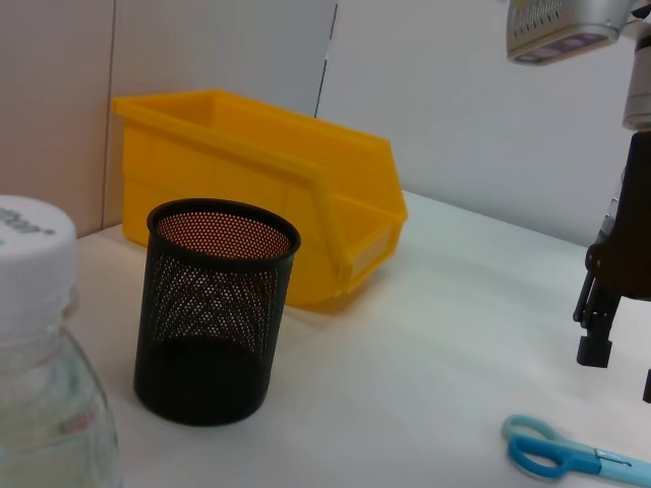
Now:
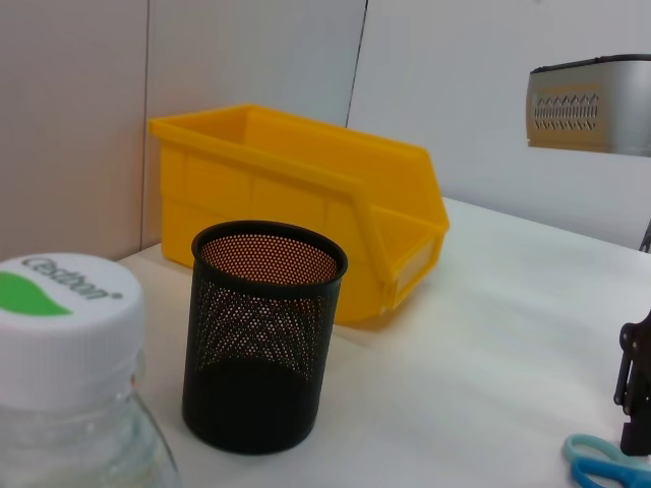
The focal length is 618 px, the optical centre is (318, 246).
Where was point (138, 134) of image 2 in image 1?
[102, 113]
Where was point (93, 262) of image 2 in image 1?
[29, 203]
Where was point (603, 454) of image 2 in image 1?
[540, 435]
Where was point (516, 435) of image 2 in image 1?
[459, 414]
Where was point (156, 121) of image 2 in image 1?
[120, 100]
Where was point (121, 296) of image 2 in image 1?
[53, 232]
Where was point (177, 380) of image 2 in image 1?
[131, 354]
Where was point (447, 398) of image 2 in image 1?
[395, 378]
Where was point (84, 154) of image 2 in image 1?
[46, 129]
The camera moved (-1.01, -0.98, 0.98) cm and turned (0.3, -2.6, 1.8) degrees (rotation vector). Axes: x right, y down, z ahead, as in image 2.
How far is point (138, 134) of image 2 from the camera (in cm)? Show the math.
Same point in image 1: (102, 113)
Lens distortion: small
Corrected for the turn = (102, 113) rotated by (-0.3, 2.6, -1.8) degrees = (129, 125)
Parallax in x = 129 - 138 = -9 px, too small to triangulate
Depth by eye ~ 49.4 cm
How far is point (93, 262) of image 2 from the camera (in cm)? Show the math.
Same point in image 1: (29, 203)
Lens distortion: small
Corrected for the turn = (29, 203) rotated by (-0.3, 2.6, -1.8) degrees = (61, 216)
Parallax in y = 216 - 262 = -46 px
Pixels from centre = 216 - 246 = -30 px
Depth = (focal length * move down - pixels from centre * move ahead) / parallax = (618 * (-0.98) - (-30) * 0.98) / (-46) = (-605.64 - (-29.4)) / (-46) = -576.24 / (-46) = 12.5 cm
